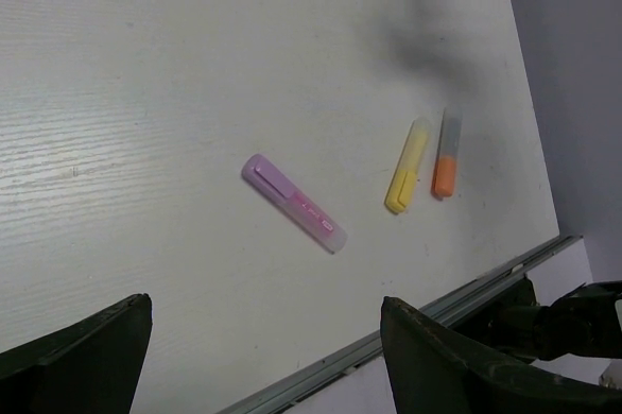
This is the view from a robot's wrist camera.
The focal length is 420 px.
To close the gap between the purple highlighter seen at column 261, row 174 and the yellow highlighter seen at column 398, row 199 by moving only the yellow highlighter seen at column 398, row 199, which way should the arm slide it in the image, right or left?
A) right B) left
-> B)
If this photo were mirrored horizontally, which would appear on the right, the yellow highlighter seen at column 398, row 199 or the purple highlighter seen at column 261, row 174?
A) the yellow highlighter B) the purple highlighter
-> B)
